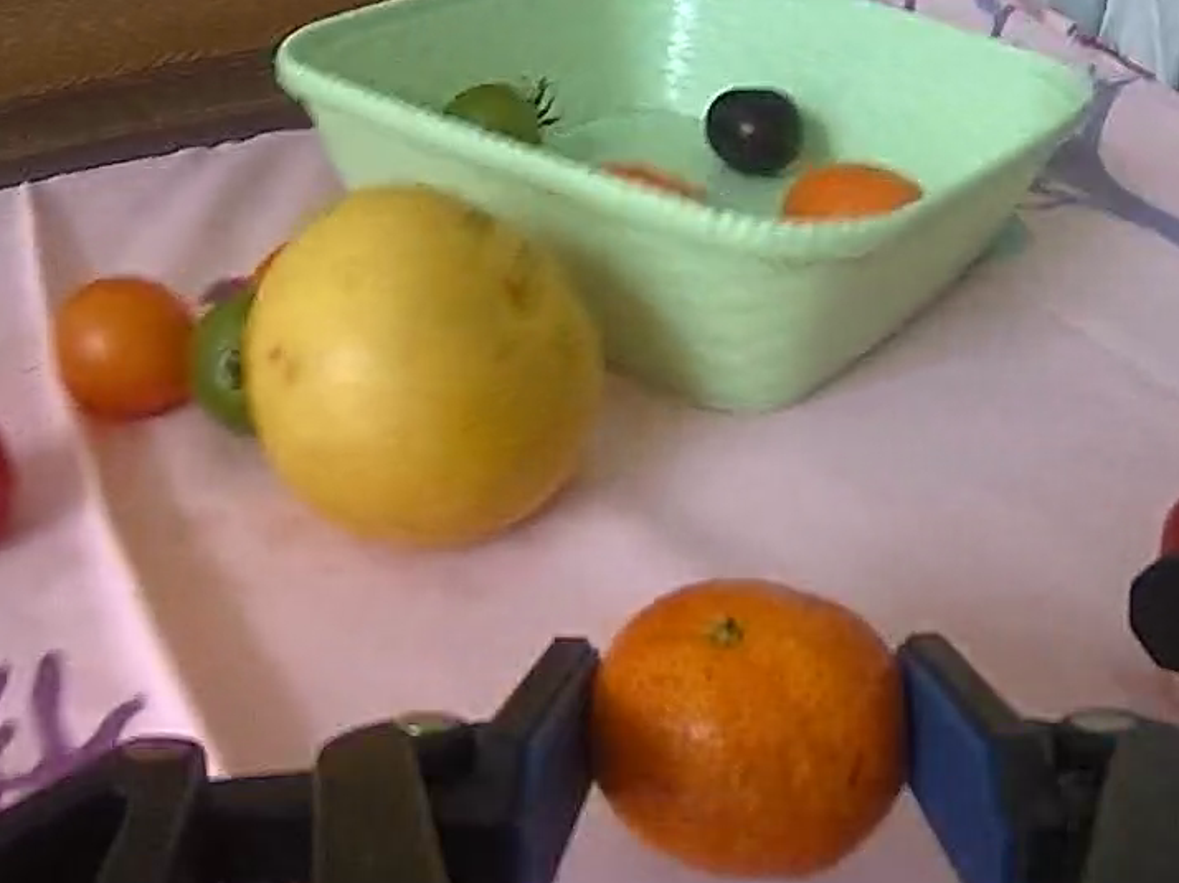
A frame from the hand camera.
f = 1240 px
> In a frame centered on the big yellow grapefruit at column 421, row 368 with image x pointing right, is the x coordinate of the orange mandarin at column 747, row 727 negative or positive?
positive
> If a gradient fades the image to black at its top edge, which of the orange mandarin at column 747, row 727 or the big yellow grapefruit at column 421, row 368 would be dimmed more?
the big yellow grapefruit
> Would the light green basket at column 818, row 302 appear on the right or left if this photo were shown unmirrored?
right
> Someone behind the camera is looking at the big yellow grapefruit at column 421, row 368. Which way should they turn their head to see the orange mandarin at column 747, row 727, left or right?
right
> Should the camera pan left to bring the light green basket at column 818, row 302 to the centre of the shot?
no
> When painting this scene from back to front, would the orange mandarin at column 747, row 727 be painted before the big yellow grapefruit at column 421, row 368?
no
